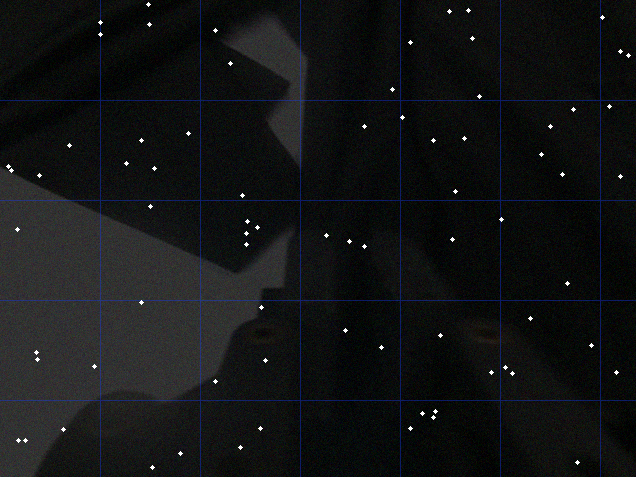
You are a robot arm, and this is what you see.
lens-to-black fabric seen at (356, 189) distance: 0.12 m
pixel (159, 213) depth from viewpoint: 0.12 m
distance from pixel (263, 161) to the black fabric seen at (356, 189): 0.03 m
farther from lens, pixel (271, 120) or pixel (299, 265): pixel (271, 120)
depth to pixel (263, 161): 0.13 m
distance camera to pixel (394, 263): 0.09 m
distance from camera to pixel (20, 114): 0.12 m
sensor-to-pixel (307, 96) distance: 0.14 m
